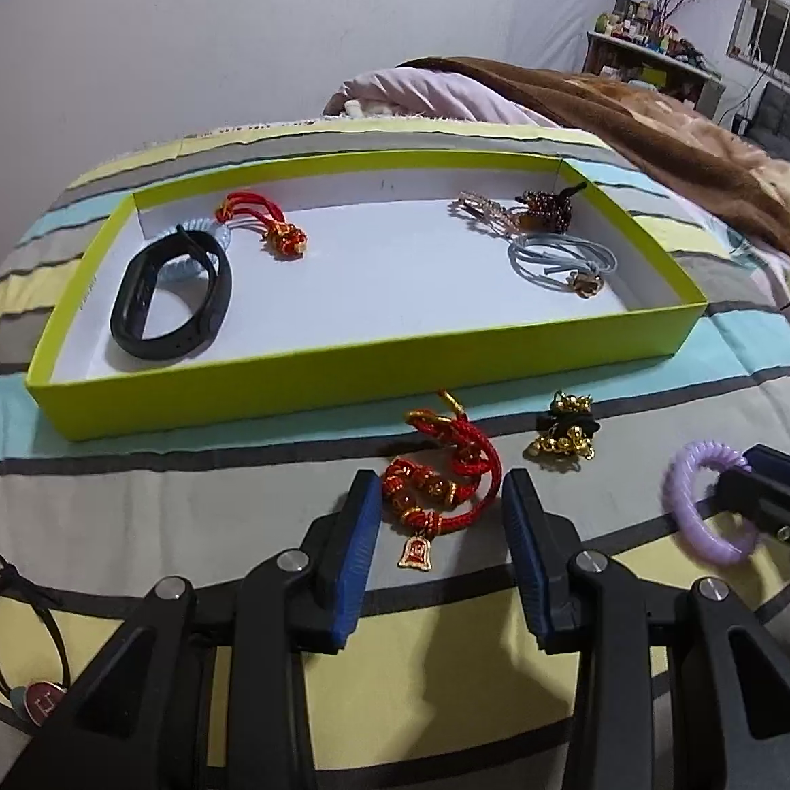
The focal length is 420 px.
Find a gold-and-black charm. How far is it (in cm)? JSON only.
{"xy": [565, 433], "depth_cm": 13.7}
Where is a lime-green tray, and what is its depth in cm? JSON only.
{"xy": [378, 375], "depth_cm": 13.2}
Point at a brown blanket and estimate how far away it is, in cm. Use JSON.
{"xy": [752, 192], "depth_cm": 51.2}
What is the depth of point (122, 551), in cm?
9.6
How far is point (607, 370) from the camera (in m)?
0.169
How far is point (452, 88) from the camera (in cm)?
51.5
